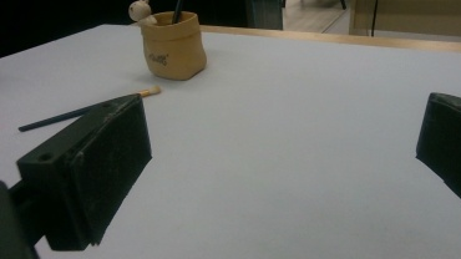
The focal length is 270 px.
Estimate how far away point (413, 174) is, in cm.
19.7
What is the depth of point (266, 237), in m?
0.17
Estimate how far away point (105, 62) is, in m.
0.46
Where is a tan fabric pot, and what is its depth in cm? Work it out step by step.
Position in the image: (173, 46)
Opposite edges: (143, 52), (201, 41)
Size in pixels = √((201 - 143)² + (52 - 41)²) = 59 px
Physical size ≈ 8.0 cm
Distance = focal length × physical size / size in pixels = 270 × 8.0 / 59 = 36.6 cm
